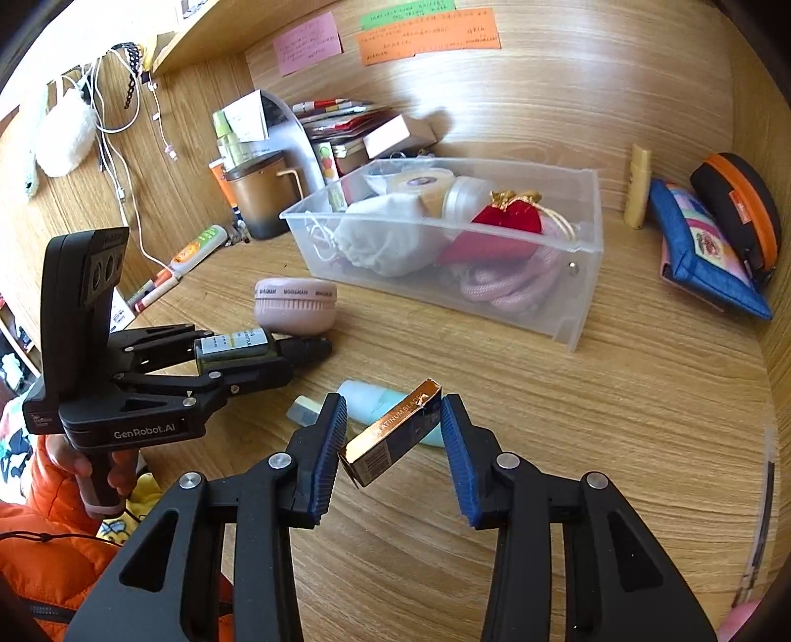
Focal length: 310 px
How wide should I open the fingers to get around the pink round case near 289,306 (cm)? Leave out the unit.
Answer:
3.9
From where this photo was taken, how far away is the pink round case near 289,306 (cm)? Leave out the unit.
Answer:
19.4
